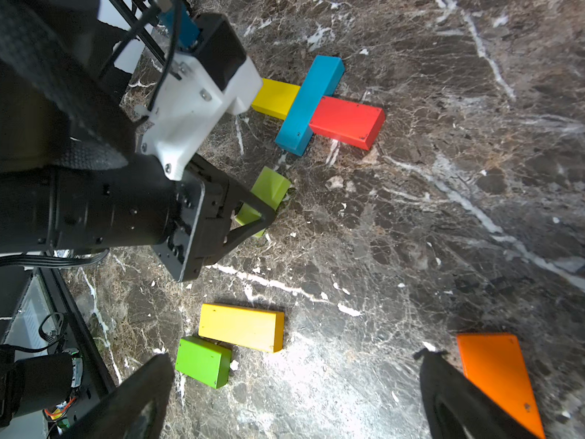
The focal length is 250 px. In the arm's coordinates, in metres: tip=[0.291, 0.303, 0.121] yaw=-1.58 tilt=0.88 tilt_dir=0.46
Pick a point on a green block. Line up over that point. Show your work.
Green block: at (203, 361)
Where the gripper would land: (361, 336)
Error right in the picture ≈ -0.150 m
Error up in the picture ≈ -0.028 m
Picture right, in the arm's axes = (cos(yaw), sin(yaw)) = (cos(-1.58), sin(-1.58)) = (-0.009, -1.000)
Picture up, in the arm's axes = (-sin(yaw), cos(yaw)) = (1.000, -0.009)
Move = error right * picture right + error up * picture up = -0.150 * (-0.009, -1.000) + (-0.028) * (1.000, -0.009) = (-0.027, 0.150) m
New position = tip + move = (0.291, 0.303) + (-0.027, 0.150) = (0.264, 0.453) m
Distance to move = sqrt((-0.027)^2 + 0.150^2) = 0.152 m
Lined up already (within 0.02 m)? 0.152 >= 0.02, so no
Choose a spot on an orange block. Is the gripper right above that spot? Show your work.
Orange block: at (490, 352)
Where the gripper would land: (361, 336)
Error right in the picture ≈ 0.076 m
Error up in the picture ≈ -0.003 m
Picture right, in the arm's axes = (cos(yaw), sin(yaw)) = (cos(-1.58), sin(-1.58)) = (-0.009, -1.000)
Picture up, in the arm's axes = (-sin(yaw), cos(yaw)) = (1.000, -0.009)
Move = error right * picture right + error up * picture up = 0.076 * (-0.009, -1.000) + (-0.003) * (1.000, -0.009) = (-0.004, -0.076) m
New position = tip + move = (0.291, 0.303) + (-0.004, -0.076) = (0.287, 0.227) m
Distance to move = sqrt((-0.004)^2 + (-0.076)^2) = 0.076 m
Lined up (within 0.02 m)? 0.076 >= 0.02, so no
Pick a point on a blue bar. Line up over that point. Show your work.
Blue bar: at (327, 69)
Where the gripper would land: (361, 336)
Error right in the picture ≈ -0.008 m
Error up in the picture ≈ 0.220 m
Picture right, in the arm's axes = (cos(yaw), sin(yaw)) = (cos(-1.58), sin(-1.58)) = (-0.009, -1.000)
Picture up, in the arm's axes = (-sin(yaw), cos(yaw)) = (1.000, -0.009)
Move = error right * picture right + error up * picture up = -0.008 * (-0.009, -1.000) + 0.220 * (1.000, -0.009) = (0.220, 0.006) m
New position = tip + move = (0.291, 0.303) + (0.220, 0.006) = (0.511, 0.309) m
Distance to move = sqrt(0.220^2 + 0.006^2) = 0.220 m
Lined up already (within 0.02 m)? 0.220 >= 0.02, so no
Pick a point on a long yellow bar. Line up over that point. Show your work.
Long yellow bar: at (251, 328)
Where the gripper would land: (361, 336)
Error right in the picture ≈ -0.092 m
Error up in the picture ≈ 0.002 m
Picture right, in the arm's axes = (cos(yaw), sin(yaw)) = (cos(-1.58), sin(-1.58)) = (-0.009, -1.000)
Picture up, in the arm's axes = (-sin(yaw), cos(yaw)) = (1.000, -0.009)
Move = error right * picture right + error up * picture up = -0.092 * (-0.009, -1.000) + 0.002 * (1.000, -0.009) = (0.003, 0.092) m
New position = tip + move = (0.291, 0.303) + (0.003, 0.092) = (0.294, 0.395) m
Distance to move = sqrt(0.003^2 + 0.092^2) = 0.092 m
Lined up already (within 0.02 m)? 0.092 >= 0.02, so no
